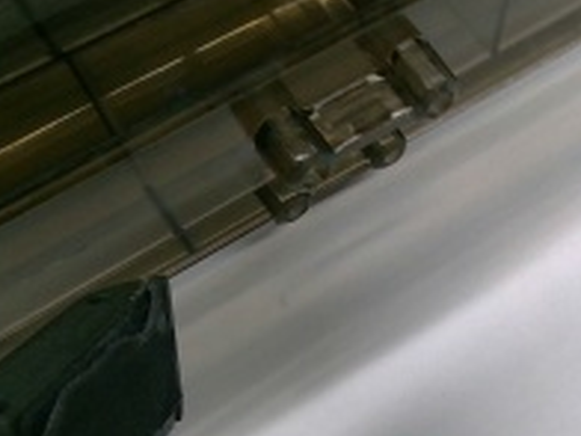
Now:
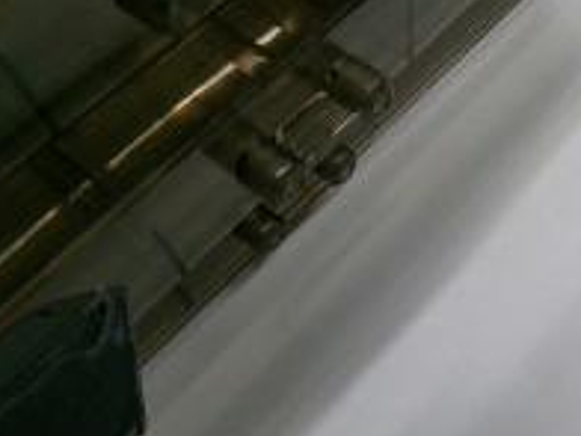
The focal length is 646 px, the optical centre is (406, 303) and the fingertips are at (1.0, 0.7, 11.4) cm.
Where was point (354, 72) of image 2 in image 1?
[418, 61]
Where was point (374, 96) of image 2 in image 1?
[434, 94]
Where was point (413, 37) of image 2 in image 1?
[502, 29]
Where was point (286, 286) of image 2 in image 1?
[301, 256]
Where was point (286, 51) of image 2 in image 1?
[358, 10]
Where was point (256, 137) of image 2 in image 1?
[287, 109]
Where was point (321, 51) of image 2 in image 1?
[393, 25]
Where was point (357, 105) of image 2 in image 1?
[412, 99]
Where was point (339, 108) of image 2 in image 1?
[391, 97]
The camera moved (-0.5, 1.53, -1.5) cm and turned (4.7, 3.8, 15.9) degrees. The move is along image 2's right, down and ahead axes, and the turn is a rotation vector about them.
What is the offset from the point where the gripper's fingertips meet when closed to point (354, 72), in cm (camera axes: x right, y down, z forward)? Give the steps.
Same point in image 1: (418, 61)
Lens distortion: small
Corrected for the turn = (418, 61) rotated by (-4.7, -3.8, -15.9) degrees = (318, 130)
Shift in y = 130 - 72 = 58 px
Pixels from centre = 130 - 303 = -173 px
Depth = (focal length · move down - pixels from centre · move ahead) / shift = (646 · 1.53 - (-173) · (-1.5)) / 58 = (988.38 - 259.5) / 58 = 728.88 / 58 = 12.6 cm
Right of the camera = (x - centre x) · depth / focal length = (354 - 406) · 12.6 / 646 = -1.0 cm
Down from the camera = (y - centre y) · depth / focal length = (72 - 303) · 12.6 / 646 = -4.5 cm
From the fingertips = (right, down, depth) - fingertips = (-1.0, -4.5, 12.6) - (1.0, 0.7, 11.4) = (-2.0, -5.2, 1.2) cm
Between the fingers? no
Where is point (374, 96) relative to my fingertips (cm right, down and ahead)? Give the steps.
Same point in image 1: (434, 94)
Lens distortion: small
Corrected for the turn = (434, 94) rotated by (-4.7, -3.8, -15.9) degrees = (342, 156)
Shift in y = 156 - 96 = 60 px
Pixels from centre = 156 - 303 = -147 px
Depth = (focal length · move down - pixels from centre · move ahead) / shift = (646 · 1.53 - (-147) · (-1.5)) / 60 = (988.38 - 220.5) / 60 = 767.88 / 60 = 12.8 cm
Right of the camera = (x - centre x) · depth / focal length = (374 - 406) · 12.8 / 646 = -0.6 cm
Down from the camera = (y - centre y) · depth / focal length = (96 - 303) · 12.8 / 646 = -4.1 cm
From the fingertips = (right, down, depth) - fingertips = (-0.6, -4.1, 12.8) - (1.0, 0.7, 11.4) = (-1.6, -4.8, 1.4) cm
Between the fingers? no
